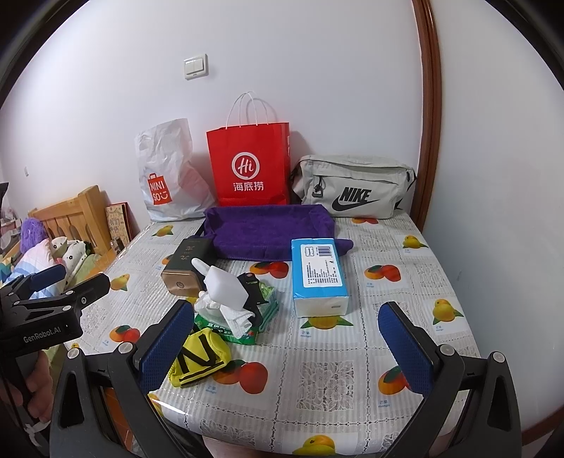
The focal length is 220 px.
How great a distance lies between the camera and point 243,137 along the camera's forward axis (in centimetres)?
56.1

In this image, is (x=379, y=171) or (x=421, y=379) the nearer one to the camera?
(x=421, y=379)

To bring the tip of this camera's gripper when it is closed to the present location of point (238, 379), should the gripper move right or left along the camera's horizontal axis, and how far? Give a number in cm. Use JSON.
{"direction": "left", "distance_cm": 7.1}

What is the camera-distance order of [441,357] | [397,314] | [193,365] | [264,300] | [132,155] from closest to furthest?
[441,357], [397,314], [193,365], [264,300], [132,155]

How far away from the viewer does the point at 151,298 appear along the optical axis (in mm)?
391

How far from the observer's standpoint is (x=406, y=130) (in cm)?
60.9

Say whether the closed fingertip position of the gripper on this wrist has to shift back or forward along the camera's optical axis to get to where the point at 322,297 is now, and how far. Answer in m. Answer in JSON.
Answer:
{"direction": "forward", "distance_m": 0.198}

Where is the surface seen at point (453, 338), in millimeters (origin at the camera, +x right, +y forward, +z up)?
(301, 275, -178)

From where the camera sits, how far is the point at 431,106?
51.4 centimetres

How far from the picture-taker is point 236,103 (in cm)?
60.9

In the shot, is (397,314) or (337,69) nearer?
(397,314)

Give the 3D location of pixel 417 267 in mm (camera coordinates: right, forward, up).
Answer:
(305, 439, -66)

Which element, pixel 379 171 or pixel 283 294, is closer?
pixel 283 294

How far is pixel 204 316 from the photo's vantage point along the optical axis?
1.034 feet

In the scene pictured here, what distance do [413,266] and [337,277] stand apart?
227 millimetres

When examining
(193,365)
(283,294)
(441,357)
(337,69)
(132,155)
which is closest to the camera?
(441,357)

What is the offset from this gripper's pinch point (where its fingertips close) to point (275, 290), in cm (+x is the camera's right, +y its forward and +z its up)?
(-2.4, 28.9, -6.2)

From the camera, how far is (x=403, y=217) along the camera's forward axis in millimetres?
650

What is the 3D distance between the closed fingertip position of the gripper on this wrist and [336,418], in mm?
224

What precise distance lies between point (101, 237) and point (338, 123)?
1192 mm

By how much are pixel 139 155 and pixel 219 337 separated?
595 mm

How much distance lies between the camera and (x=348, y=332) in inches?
12.83

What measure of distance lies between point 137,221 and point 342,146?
3.191ft

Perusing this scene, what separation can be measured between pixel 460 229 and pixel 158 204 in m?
0.95

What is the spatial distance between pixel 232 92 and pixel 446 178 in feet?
2.52

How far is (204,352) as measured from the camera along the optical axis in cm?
28.1

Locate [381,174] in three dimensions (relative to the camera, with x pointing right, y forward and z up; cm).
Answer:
(28.6, 58.9, 19.8)
